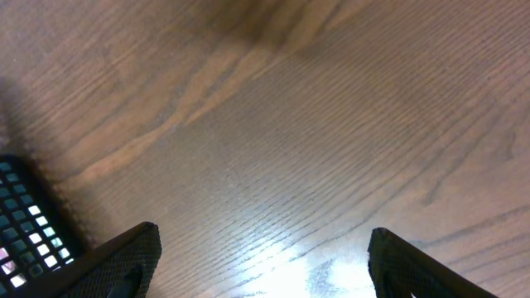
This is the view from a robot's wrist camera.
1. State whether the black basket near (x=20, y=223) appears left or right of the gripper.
left
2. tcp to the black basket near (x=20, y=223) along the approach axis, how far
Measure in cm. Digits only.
10.9
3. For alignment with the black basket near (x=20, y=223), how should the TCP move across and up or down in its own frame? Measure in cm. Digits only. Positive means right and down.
[-21.1, 8.5]
